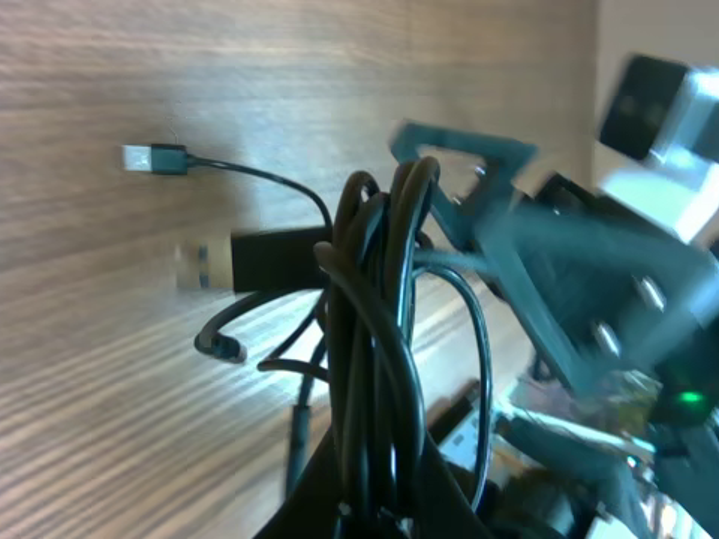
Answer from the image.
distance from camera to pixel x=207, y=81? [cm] About 26.4 cm from the camera.
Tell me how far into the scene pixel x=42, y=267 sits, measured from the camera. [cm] Looks like 22.0 cm.
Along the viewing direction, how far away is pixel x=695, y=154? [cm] The depth is 18.6 cm.
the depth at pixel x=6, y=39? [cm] Its depth is about 20.0 cm.
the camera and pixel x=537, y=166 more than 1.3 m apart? no
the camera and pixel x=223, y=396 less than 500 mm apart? yes
